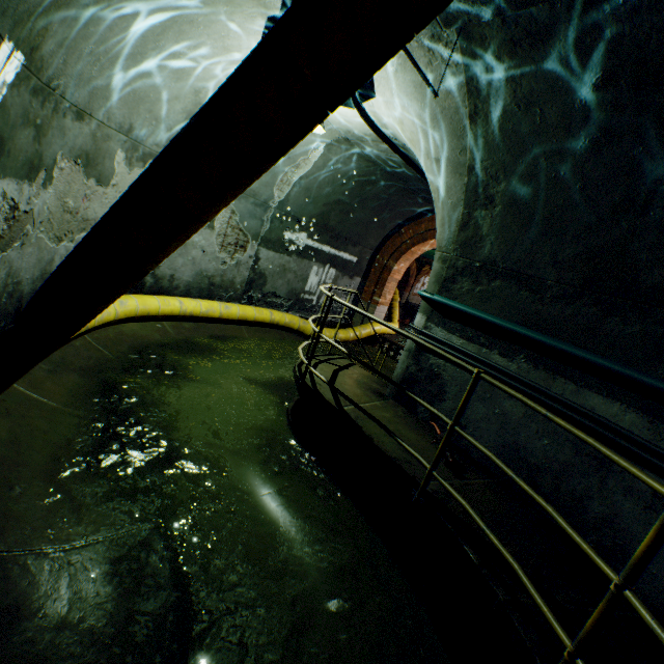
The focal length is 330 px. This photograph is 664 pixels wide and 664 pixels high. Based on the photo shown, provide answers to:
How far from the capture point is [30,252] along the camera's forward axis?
148 inches

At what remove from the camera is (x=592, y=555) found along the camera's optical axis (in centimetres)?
175

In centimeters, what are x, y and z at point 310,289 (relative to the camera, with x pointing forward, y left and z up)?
(966, 62, 122)

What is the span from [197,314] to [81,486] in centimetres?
445

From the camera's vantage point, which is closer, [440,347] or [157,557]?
[157,557]

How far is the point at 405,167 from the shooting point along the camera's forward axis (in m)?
6.51

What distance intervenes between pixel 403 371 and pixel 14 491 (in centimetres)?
425

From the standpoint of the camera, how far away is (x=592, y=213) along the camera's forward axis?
312 cm

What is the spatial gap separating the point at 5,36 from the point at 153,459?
357 cm

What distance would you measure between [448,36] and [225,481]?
4.87 meters

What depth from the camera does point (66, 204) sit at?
4.12 m

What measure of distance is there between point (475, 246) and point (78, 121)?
16.0 feet

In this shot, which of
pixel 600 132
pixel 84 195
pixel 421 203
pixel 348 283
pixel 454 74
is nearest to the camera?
pixel 600 132

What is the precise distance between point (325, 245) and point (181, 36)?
5791mm

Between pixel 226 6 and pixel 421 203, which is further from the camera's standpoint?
pixel 421 203

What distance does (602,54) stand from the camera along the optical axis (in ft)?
7.89

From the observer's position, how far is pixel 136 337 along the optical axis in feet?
18.5

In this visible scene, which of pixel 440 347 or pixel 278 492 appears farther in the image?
pixel 440 347

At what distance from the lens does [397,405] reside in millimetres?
4891

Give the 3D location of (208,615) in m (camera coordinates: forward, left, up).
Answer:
(2.41, 0.90, -2.06)

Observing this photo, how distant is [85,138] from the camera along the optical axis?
399 cm

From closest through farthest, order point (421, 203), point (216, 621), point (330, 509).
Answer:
point (216, 621) → point (330, 509) → point (421, 203)

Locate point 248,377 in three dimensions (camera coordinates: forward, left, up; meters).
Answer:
(6.37, 1.60, -0.87)
